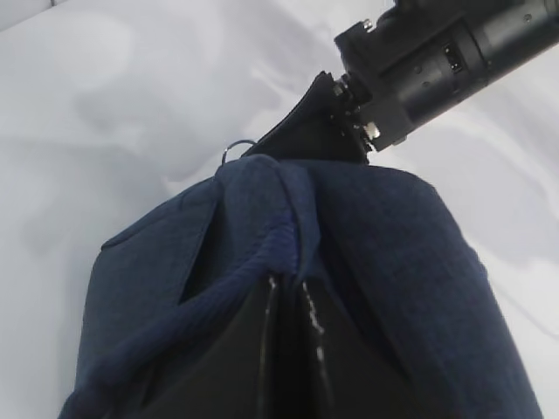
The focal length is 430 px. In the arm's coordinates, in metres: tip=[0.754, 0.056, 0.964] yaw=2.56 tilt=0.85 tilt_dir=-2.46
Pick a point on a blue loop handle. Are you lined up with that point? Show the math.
Blue loop handle: at (284, 240)
Going straight down, the gripper lands at: (194, 352)
Error right in the picture ≈ -0.008 m (measured parallel to the ground, though from here the point appears right of the landing spot)
Error up in the picture ≈ 0.013 m
Picture right, in the arm's axes = (cos(yaw), sin(yaw)) = (cos(2.56), sin(2.56)) = (-0.836, 0.549)
Picture up, in the arm's axes = (-sin(yaw), cos(yaw)) = (-0.549, -0.836)
Move = error right × picture right + error up × picture up = -0.008 × (-0.836, 0.549) + 0.013 × (-0.549, -0.836) = (0.000, -0.015) m
New position = tip + move = (0.754, 0.056) + (0.000, -0.015) = (0.754, 0.041) m
Length of the move = √(0.000² + (-0.015)²) = 0.015 m
Lined up (within 0.02 m)? 0.015 < 0.02, so yes
